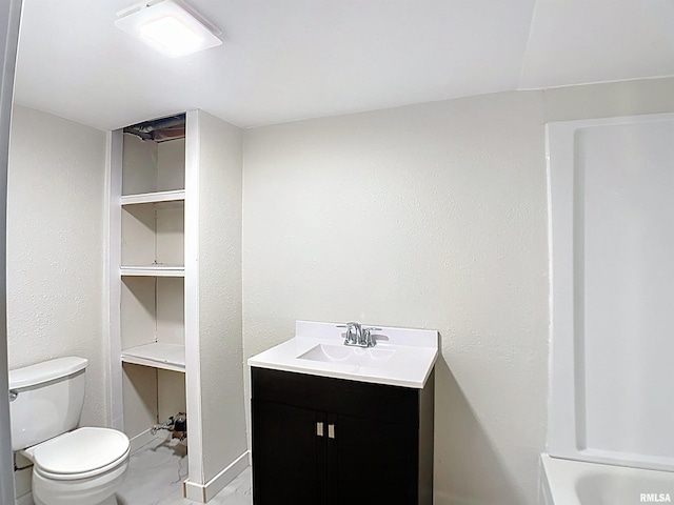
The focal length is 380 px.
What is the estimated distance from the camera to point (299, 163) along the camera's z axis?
2.35m

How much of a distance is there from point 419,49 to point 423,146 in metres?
0.60

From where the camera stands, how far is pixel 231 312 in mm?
2391

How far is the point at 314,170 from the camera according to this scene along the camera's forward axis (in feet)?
7.59

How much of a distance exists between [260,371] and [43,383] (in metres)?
1.14

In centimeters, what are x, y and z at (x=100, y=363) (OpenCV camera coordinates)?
(-151, 71, 245)

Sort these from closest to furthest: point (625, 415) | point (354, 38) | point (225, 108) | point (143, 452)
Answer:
1. point (354, 38)
2. point (625, 415)
3. point (225, 108)
4. point (143, 452)

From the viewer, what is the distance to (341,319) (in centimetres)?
225

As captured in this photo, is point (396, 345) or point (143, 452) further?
point (143, 452)

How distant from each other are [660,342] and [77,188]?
3.18m

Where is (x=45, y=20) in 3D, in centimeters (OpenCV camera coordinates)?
(-99, -79, 130)

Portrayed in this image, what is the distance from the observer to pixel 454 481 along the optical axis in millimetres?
2000

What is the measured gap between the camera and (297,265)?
7.72ft

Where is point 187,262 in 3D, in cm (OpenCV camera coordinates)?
(-84, 6, 216)

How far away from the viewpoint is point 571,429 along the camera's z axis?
179cm

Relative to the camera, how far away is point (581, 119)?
181cm

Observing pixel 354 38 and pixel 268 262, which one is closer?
pixel 354 38

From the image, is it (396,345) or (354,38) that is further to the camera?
(396,345)

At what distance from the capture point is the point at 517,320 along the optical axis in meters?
1.89

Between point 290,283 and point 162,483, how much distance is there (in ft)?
4.57

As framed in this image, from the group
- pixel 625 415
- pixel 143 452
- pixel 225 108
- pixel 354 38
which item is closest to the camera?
pixel 354 38

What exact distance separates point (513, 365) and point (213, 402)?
5.44 feet

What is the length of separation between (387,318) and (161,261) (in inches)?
67.7
